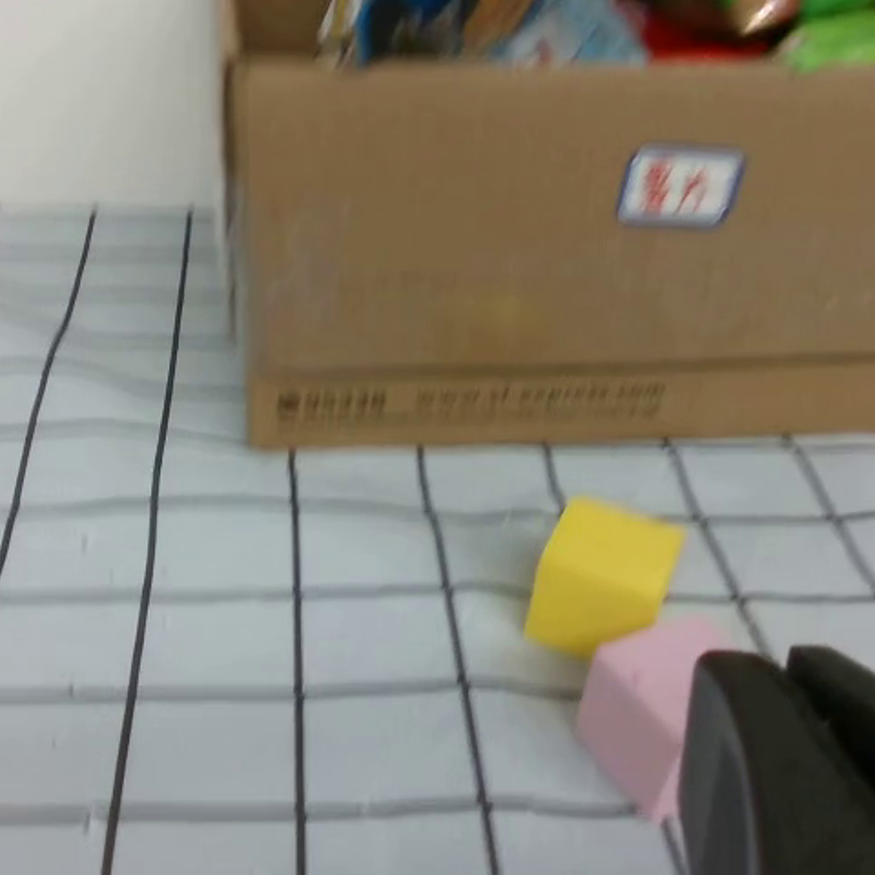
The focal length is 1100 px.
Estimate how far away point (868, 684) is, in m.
0.101
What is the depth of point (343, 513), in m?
0.383
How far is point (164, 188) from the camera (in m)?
0.567
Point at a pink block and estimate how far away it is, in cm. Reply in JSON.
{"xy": [649, 700], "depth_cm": 28.1}
